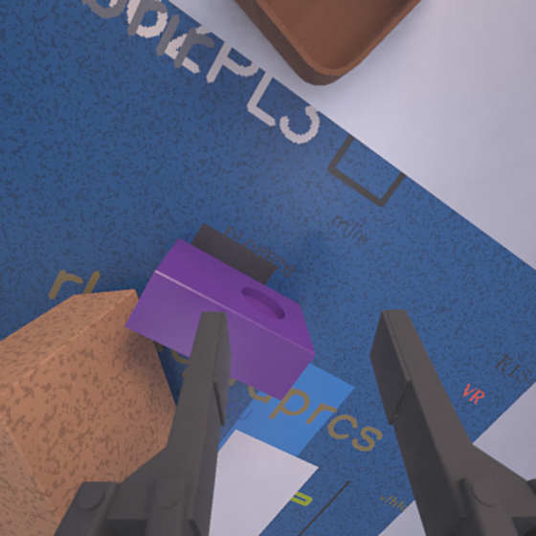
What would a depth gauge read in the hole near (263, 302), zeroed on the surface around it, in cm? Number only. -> 0.5
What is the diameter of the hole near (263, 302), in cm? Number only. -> 2.4
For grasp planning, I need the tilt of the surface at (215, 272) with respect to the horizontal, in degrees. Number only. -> 90
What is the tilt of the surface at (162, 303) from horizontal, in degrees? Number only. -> 0
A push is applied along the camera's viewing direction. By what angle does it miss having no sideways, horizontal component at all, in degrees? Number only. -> 20
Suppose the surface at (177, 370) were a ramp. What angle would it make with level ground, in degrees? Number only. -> 0
